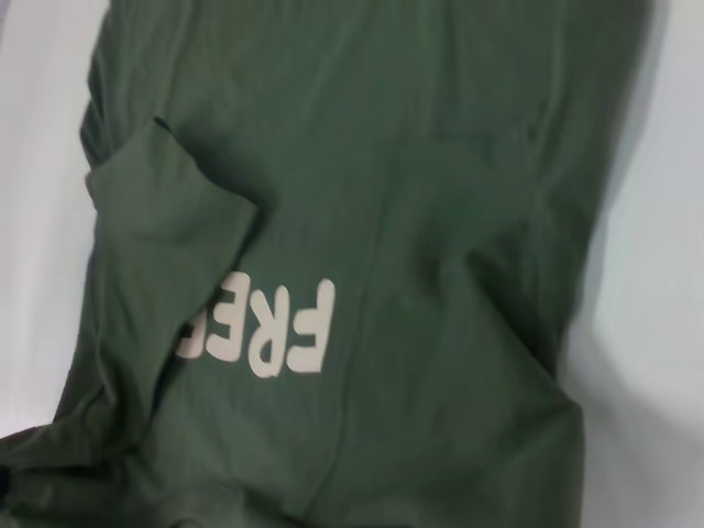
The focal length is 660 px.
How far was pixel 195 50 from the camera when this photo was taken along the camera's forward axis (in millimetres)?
479

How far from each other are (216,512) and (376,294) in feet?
0.528

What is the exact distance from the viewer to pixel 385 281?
311mm

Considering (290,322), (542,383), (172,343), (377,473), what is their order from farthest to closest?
(172,343), (290,322), (377,473), (542,383)

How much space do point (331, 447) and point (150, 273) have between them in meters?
0.199

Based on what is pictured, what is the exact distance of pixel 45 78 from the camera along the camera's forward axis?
72.0 cm

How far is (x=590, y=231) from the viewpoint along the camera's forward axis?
0.247 meters

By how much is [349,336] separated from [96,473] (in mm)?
243

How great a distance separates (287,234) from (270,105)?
0.286 feet

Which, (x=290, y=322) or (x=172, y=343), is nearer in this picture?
(x=290, y=322)

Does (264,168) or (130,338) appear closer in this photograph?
(264,168)

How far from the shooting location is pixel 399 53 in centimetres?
33.0

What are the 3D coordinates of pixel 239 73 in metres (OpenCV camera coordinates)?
(-0.077, -0.125, 0.434)

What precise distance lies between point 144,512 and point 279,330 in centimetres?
16.4

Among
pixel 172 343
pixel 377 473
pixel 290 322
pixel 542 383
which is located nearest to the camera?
pixel 542 383

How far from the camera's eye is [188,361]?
421mm

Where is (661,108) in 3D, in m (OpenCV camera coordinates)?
(0.107, -0.056, 0.237)

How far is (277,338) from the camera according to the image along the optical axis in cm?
36.2

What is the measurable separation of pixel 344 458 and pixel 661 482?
0.462 ft

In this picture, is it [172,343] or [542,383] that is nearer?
[542,383]

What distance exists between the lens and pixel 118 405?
45.8cm

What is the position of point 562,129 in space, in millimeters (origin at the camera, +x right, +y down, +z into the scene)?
(78, -53, 256)

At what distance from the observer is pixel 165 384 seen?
0.438 metres
